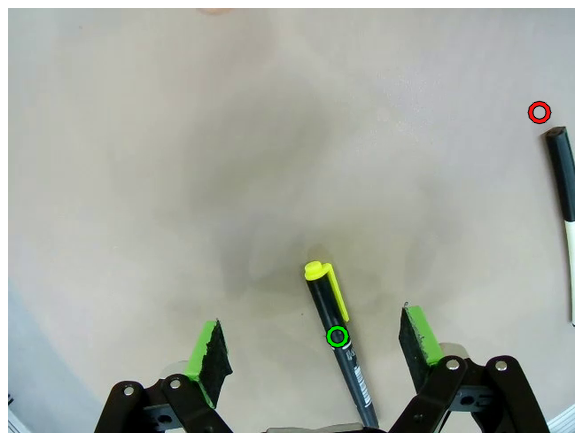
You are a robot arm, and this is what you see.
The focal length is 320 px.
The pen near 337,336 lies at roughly 156 millimeters from the camera.
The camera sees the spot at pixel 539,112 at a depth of 123 millimeters.
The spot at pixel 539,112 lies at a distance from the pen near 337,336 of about 159 millimeters.
